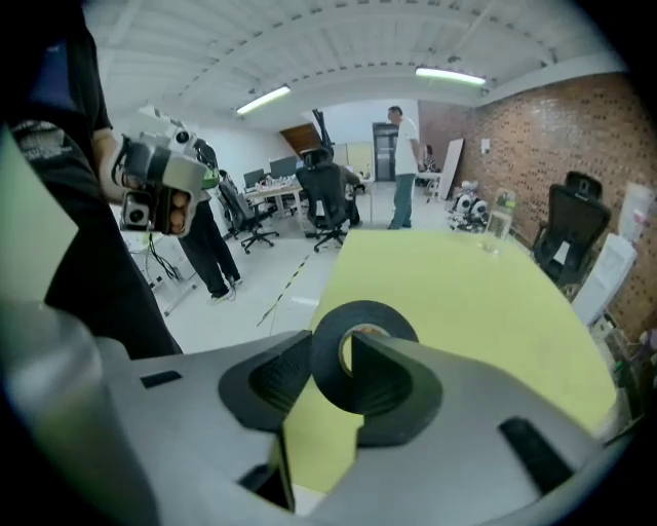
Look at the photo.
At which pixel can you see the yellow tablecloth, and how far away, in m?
(462, 293), 0.25m
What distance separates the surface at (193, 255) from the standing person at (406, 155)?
Looks like 2.66m.
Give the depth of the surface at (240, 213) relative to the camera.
I'd estimate 1.96m.
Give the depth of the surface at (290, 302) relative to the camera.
It's 1.37m away.
